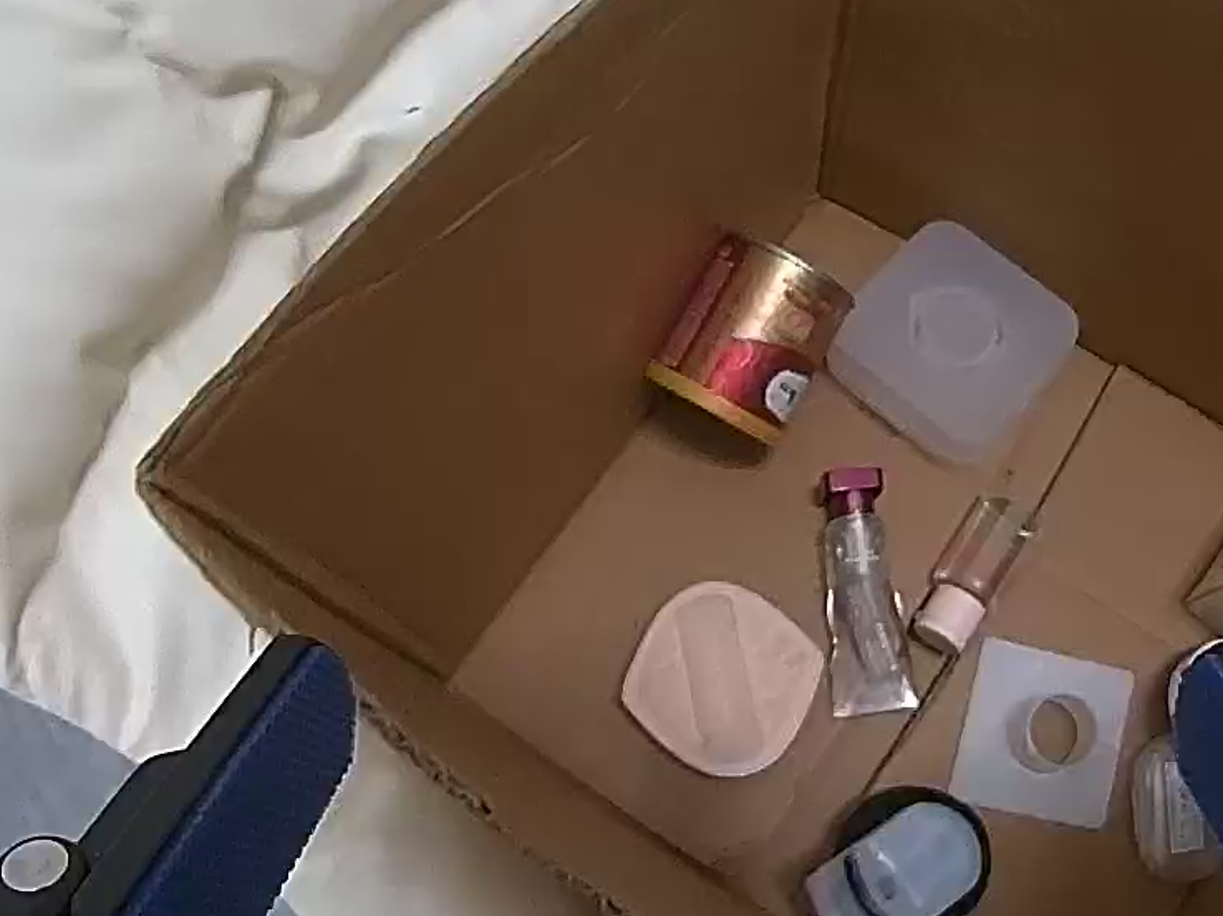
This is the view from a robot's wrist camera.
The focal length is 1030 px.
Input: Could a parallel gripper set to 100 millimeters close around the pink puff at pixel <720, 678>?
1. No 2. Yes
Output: 2
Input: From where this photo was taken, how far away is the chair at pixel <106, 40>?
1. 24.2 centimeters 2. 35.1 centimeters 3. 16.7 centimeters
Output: 1
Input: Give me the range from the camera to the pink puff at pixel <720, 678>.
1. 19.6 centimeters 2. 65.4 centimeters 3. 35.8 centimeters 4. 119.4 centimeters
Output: 3
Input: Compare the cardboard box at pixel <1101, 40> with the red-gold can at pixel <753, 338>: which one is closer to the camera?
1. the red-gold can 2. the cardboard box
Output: 2
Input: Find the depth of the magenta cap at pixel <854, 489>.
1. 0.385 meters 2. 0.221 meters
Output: 1
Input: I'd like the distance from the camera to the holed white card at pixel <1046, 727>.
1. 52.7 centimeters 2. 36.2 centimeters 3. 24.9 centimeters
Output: 2
